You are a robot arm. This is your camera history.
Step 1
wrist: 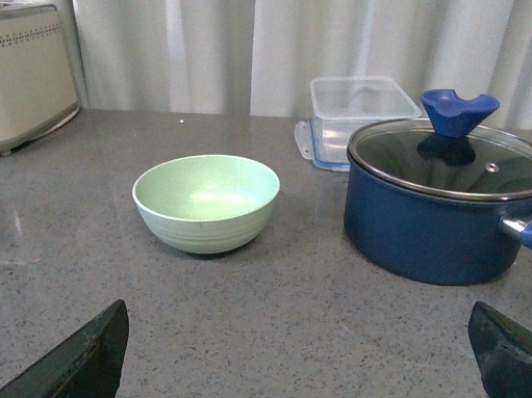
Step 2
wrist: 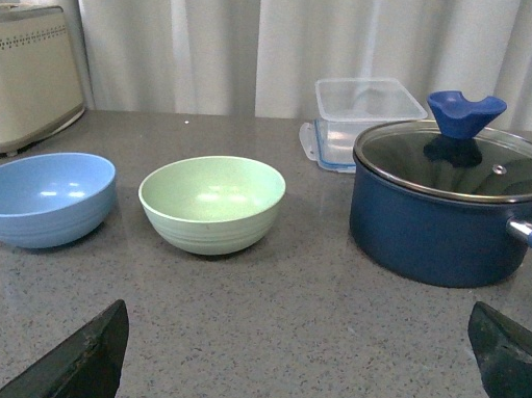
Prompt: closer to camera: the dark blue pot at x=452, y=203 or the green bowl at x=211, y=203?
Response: dark blue pot

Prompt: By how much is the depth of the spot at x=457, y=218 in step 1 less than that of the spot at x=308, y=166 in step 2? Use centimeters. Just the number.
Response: 25.1

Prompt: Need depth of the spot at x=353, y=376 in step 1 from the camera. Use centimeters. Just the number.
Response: 26.2

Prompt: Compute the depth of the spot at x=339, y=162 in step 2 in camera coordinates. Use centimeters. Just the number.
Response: 54.1

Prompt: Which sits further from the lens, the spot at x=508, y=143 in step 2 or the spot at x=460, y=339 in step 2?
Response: spot at x=508, y=143 in step 2

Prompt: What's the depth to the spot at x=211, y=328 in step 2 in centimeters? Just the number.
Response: 29.8

